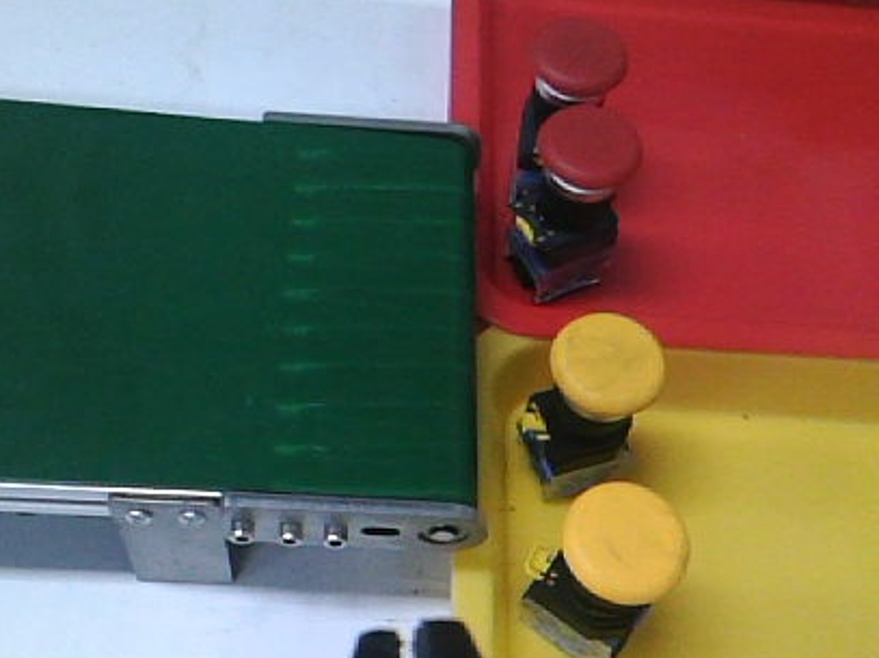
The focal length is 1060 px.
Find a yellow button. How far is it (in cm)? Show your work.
Location: (625, 546)
Endpoints: (565, 514), (683, 573)
Size in pixels = sqrt((683 - 565)^2 + (573 - 514)^2) = 132 px
True size: about 3.7 cm
Distance = focal length * true size / size in pixels = 1060 * 3.7 / 132 = 29.7 cm
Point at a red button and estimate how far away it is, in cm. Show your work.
Location: (588, 143)
Endpoints: (538, 148), (640, 148)
Size in pixels = 640 - 538 = 102 px
True size: about 3.6 cm
Distance = focal length * true size / size in pixels = 1060 * 3.6 / 102 = 37.4 cm
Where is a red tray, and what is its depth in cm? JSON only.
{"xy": [867, 108], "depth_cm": 50.6}
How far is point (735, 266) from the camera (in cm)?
45.4
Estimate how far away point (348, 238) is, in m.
0.366
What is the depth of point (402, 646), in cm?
33.2
